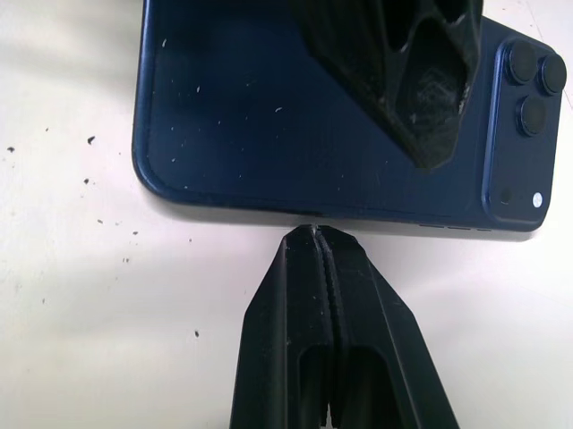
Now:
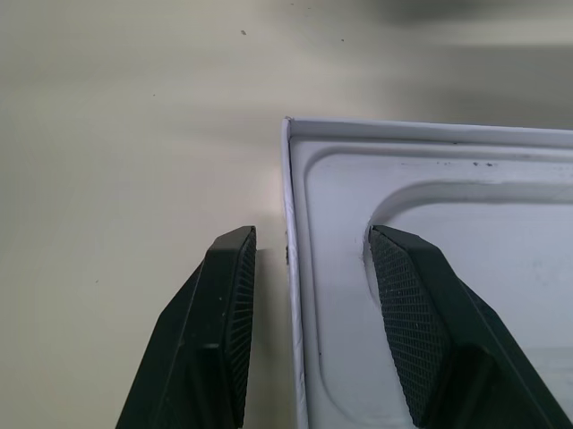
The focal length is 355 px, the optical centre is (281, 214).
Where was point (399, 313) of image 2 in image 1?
on the gripper
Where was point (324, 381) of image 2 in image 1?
out of view
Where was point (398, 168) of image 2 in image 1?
out of view
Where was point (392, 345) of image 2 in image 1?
on the gripper
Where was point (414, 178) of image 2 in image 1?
out of view
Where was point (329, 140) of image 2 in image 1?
out of view
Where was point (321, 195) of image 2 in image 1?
out of view
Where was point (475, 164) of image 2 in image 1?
out of view
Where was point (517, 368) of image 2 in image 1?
on the gripper
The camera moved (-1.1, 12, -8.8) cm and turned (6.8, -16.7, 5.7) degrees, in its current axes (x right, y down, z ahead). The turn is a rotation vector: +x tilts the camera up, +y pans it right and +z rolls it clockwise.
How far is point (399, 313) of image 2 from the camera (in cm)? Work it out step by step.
Match in image 1: it moves with the camera, so can't triangulate
Estimated depth: about 7.8 cm
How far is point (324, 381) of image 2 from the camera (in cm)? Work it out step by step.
Match in image 1: out of view, so can't triangulate
Estimated depth: about 8.5 cm
